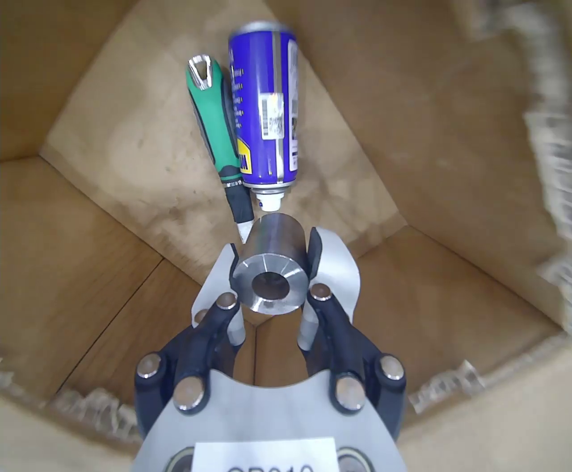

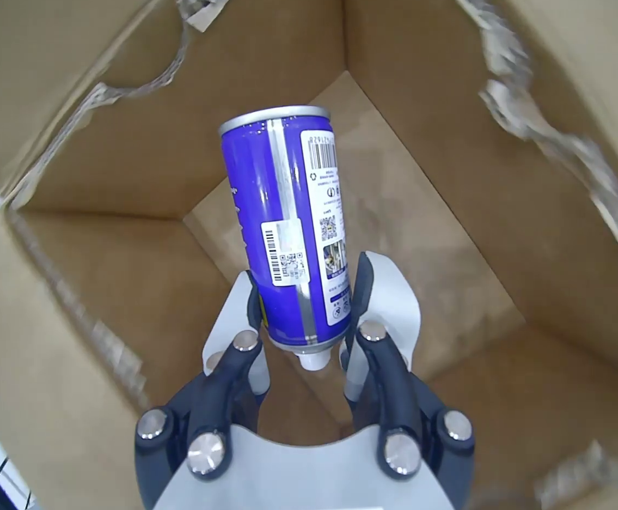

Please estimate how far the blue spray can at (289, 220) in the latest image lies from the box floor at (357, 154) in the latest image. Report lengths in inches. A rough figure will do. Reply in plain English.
Going straight from the blue spray can at (289, 220) in the latest image to the box floor at (357, 154) in the latest image covers 7 in.
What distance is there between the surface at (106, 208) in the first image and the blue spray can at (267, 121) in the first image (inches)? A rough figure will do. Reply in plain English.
The direct distance between the surface at (106, 208) in the first image and the blue spray can at (267, 121) in the first image works out to 7 in.
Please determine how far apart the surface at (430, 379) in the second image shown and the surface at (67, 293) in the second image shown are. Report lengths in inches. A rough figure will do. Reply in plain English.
Measured point to point, the surface at (430, 379) in the second image shown and the surface at (67, 293) in the second image shown are 12 in apart.
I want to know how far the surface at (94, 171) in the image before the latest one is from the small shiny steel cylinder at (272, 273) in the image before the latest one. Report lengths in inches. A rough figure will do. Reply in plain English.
Going straight from the surface at (94, 171) in the image before the latest one to the small shiny steel cylinder at (272, 273) in the image before the latest one covers 8 in.
